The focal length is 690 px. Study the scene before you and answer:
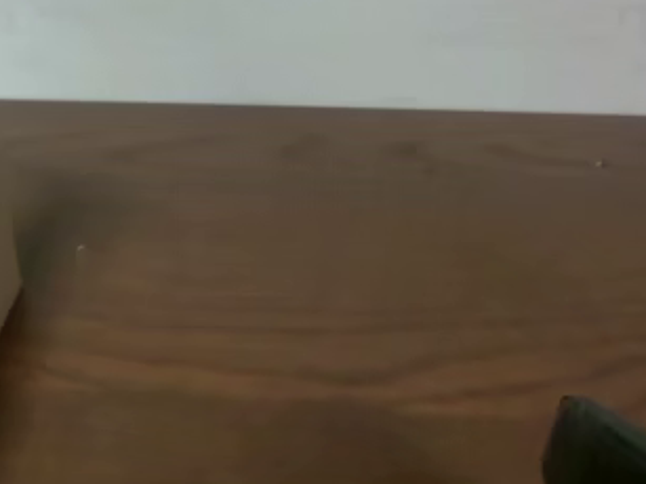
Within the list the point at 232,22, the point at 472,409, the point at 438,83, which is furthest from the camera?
the point at 438,83

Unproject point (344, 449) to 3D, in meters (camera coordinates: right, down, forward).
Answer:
(0.008, 0.090, 0.310)

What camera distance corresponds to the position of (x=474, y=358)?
364mm

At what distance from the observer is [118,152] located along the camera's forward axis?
52.6cm

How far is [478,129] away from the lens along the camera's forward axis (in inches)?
23.54

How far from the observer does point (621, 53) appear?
606mm

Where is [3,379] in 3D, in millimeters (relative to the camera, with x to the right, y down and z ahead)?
(-158, 69, 321)

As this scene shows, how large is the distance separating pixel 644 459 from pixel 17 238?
407 mm

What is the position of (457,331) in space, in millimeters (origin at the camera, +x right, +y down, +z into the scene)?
(69, 46, 380)

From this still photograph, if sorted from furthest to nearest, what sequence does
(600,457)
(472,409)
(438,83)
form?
(438,83) → (472,409) → (600,457)

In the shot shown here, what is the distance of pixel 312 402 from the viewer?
1.081ft

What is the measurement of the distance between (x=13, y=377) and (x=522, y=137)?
0.441 meters

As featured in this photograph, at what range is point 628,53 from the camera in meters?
0.607

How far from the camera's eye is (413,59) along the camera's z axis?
0.593 meters

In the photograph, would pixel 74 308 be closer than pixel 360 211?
Yes

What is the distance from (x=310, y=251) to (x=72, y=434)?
0.186 m

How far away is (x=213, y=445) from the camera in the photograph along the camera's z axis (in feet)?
0.996

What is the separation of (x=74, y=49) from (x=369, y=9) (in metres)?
0.256

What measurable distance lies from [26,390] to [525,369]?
0.803 ft

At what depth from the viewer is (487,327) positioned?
1.265ft

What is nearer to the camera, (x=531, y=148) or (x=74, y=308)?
(x=74, y=308)

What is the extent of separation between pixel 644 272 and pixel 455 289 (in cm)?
11.7

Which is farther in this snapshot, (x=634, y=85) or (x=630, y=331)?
(x=634, y=85)
